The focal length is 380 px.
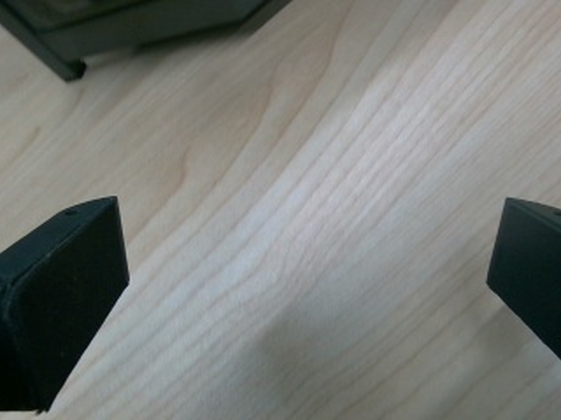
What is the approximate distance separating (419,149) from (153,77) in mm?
174

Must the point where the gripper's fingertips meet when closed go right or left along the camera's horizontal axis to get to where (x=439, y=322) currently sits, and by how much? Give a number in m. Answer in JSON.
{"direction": "right", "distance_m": 0.051}

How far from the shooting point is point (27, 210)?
23.2 cm

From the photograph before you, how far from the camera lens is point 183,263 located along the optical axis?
0.18m

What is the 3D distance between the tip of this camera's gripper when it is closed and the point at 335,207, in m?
0.06

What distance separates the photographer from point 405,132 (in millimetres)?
177

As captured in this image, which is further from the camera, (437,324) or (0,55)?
(0,55)

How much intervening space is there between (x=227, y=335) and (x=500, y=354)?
0.345ft

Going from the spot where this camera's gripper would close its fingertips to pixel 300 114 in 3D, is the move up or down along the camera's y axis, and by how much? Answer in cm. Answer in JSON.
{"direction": "up", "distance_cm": 5.2}

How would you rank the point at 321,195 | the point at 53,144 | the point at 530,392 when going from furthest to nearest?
the point at 53,144, the point at 321,195, the point at 530,392

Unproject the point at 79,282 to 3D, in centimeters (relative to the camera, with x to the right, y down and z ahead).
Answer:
(-4.1, 1.5, 7.6)

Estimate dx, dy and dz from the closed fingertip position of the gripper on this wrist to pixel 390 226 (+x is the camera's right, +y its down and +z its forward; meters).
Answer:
(0.038, 0.005, 0.050)

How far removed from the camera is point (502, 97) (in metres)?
0.17

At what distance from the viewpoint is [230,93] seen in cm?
22.0

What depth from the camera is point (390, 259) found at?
157mm

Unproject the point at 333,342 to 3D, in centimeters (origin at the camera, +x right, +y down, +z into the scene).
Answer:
(2.1, 5.2, 15.1)

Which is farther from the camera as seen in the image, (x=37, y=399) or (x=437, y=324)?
(x=437, y=324)

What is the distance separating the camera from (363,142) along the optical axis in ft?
0.59

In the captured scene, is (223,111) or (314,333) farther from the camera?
(223,111)

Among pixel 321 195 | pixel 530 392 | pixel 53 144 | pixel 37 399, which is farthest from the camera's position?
pixel 53 144

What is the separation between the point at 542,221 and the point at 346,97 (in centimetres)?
12.9

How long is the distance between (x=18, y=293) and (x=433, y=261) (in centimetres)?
13.8

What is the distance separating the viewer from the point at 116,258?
0.09 metres

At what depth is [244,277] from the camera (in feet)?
0.56

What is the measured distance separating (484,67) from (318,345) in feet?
0.48

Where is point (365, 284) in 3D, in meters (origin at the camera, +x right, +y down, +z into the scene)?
(0.035, 0.030, 0.156)

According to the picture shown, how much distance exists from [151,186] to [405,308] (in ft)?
0.47
